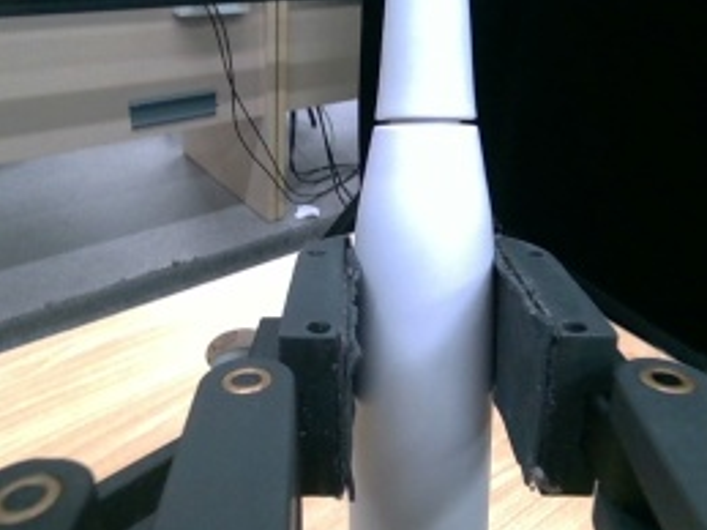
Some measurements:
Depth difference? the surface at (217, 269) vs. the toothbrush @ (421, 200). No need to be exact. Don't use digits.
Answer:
fifty-seven inches
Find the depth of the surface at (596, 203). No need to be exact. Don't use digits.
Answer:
twenty-seven inches
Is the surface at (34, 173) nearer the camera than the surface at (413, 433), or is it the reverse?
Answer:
the surface at (413, 433)
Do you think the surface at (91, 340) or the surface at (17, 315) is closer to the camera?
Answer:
the surface at (91, 340)
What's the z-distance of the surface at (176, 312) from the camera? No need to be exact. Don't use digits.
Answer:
seventeen inches
